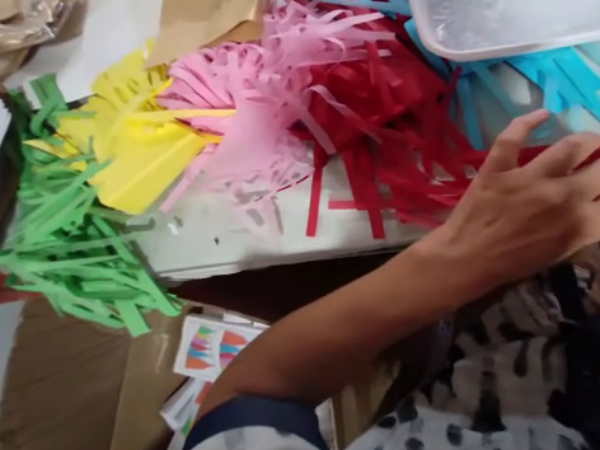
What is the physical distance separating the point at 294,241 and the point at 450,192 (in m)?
0.159

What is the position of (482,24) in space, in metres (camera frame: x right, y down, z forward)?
(0.142, -0.204, 0.261)

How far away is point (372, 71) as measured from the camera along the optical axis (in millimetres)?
308

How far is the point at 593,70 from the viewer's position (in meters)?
0.266

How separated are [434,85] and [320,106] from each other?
0.103 metres

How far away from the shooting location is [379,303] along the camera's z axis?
0.288m

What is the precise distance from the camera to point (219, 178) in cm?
40.9

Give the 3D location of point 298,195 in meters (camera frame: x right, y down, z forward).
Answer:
(-0.001, -0.039, 0.400)

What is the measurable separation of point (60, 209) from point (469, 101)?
437 mm

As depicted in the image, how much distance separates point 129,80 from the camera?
48.1 centimetres

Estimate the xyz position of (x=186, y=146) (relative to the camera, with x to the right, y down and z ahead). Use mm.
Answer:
(-117, -107, 416)

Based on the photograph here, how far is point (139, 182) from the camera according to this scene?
42.4cm

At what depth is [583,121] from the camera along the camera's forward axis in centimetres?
27.3

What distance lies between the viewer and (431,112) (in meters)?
0.303

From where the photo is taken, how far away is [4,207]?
63.4 centimetres
